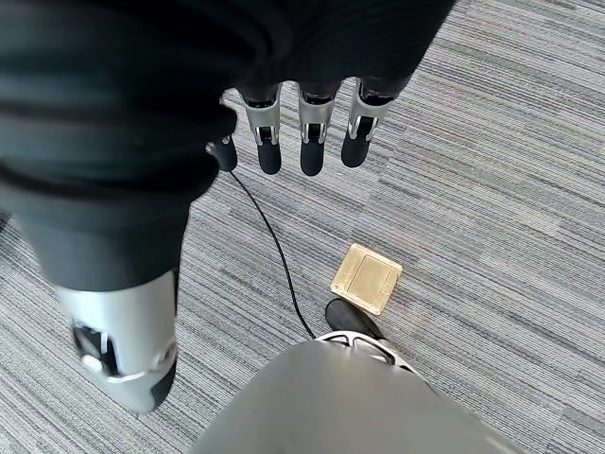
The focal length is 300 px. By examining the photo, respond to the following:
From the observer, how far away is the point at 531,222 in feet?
1.913

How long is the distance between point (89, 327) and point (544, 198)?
2.516 ft

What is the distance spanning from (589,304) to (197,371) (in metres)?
0.748

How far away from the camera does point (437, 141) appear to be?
63.7 cm

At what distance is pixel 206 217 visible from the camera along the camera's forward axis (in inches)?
25.02

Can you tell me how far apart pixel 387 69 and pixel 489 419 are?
0.659m

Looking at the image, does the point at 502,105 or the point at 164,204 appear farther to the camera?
the point at 502,105

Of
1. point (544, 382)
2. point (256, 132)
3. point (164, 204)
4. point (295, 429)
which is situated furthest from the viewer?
point (544, 382)

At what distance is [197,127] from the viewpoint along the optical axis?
0.199 ft

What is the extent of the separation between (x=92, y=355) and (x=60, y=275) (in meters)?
0.023

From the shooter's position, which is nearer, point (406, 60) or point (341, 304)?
point (406, 60)

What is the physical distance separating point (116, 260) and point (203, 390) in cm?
60.6

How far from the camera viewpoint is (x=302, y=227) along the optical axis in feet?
2.080

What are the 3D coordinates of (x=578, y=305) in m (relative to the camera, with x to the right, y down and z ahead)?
(0.534, 0.120, 0.546)

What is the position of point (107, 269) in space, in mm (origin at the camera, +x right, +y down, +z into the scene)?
(-38, 6, 62)

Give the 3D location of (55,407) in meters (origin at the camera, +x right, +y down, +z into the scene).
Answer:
(-0.484, 0.349, 0.619)

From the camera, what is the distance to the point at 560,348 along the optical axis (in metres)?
0.536

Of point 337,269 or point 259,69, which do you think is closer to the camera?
point 259,69

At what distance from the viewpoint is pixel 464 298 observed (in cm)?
56.9

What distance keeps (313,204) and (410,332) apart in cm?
31.7

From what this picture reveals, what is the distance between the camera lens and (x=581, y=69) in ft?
2.089

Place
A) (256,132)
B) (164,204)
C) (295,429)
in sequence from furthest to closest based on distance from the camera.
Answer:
(256,132), (295,429), (164,204)

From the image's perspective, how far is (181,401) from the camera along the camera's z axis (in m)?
0.584
